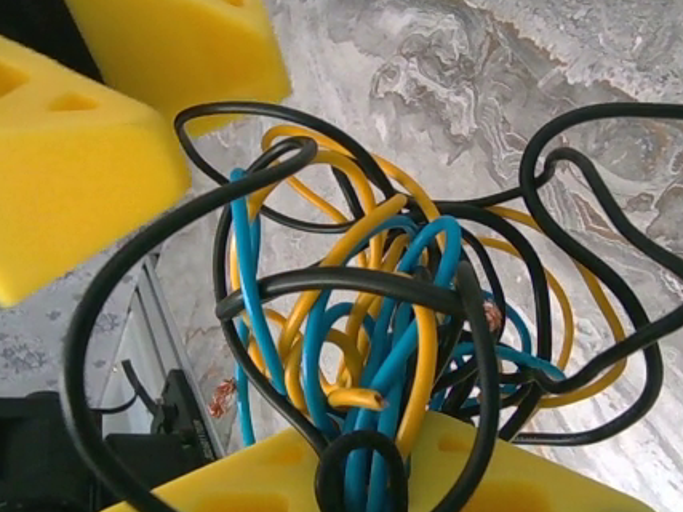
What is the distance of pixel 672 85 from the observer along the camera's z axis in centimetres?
19.9

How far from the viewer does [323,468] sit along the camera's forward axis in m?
0.070

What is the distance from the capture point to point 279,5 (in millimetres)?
509

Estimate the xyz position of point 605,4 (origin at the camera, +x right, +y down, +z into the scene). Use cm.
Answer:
(10.0, -9.5, 22.7)

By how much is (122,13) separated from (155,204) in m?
0.050

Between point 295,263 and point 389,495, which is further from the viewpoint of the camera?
point 295,263

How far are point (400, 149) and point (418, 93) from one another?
0.100 ft

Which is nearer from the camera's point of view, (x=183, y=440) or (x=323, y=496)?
(x=323, y=496)

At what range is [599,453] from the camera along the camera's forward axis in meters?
0.203

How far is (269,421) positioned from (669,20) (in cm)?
31.2

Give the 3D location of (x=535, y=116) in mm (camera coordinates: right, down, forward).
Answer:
(79, -57, 248)

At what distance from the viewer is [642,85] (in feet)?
0.684

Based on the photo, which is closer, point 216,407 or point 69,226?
point 69,226

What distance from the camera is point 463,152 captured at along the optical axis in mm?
283

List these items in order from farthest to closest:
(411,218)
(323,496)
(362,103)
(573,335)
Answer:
(362,103) > (573,335) > (411,218) > (323,496)

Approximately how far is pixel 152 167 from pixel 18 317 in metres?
0.672

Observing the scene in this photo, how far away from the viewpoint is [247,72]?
116 millimetres

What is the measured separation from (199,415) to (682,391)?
0.388 m

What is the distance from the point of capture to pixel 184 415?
0.505 metres

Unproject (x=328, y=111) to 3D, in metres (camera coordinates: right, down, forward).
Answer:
(-0.008, -0.095, 0.403)

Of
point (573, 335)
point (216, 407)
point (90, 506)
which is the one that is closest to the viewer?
point (573, 335)

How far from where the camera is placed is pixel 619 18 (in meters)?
0.220
